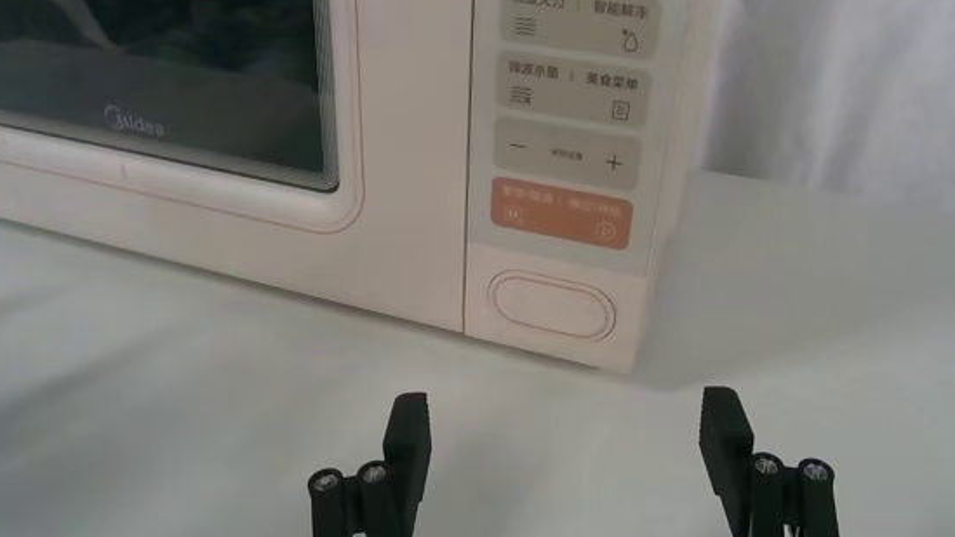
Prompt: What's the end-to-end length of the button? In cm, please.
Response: about 5.7 cm

